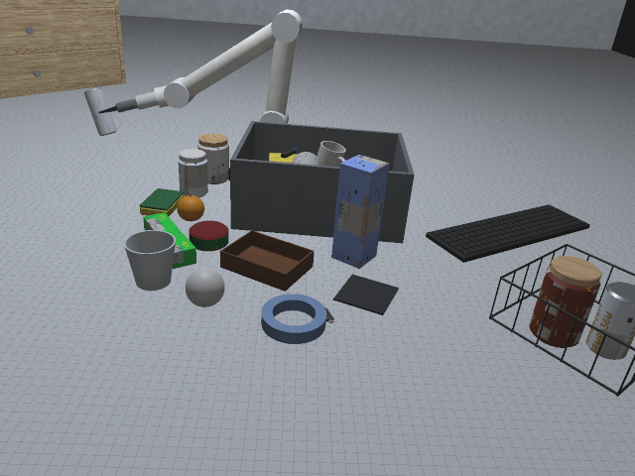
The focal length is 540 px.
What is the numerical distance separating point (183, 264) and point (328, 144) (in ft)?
1.677

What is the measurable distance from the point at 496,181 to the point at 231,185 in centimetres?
85.6

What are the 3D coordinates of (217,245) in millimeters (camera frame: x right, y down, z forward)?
(-213, 16, 1156)

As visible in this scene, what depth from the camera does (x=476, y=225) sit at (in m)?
1.325

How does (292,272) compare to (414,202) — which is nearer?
(292,272)

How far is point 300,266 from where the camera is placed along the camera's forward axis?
107.5 centimetres

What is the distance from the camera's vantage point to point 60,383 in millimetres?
796

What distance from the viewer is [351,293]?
105.0 centimetres

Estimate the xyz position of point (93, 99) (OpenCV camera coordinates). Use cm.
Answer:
(-65.1, -40.2, 157.7)

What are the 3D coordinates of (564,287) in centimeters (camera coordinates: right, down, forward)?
(40.8, 8.1, 89.7)

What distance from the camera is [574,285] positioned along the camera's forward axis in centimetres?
89.0

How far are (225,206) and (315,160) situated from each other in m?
0.257

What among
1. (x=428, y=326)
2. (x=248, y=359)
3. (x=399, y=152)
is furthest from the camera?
(x=399, y=152)

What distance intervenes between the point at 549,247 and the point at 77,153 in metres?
1.331

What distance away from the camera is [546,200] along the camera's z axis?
1.539 metres

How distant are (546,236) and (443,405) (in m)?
0.668

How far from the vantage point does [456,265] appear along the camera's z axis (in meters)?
1.182

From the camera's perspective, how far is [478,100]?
2.570 metres

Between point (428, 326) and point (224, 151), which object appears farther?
point (224, 151)

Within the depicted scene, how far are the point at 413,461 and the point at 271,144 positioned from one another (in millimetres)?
954

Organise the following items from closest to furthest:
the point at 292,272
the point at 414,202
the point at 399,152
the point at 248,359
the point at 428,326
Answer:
the point at 248,359, the point at 428,326, the point at 292,272, the point at 399,152, the point at 414,202

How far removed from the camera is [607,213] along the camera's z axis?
1489 millimetres
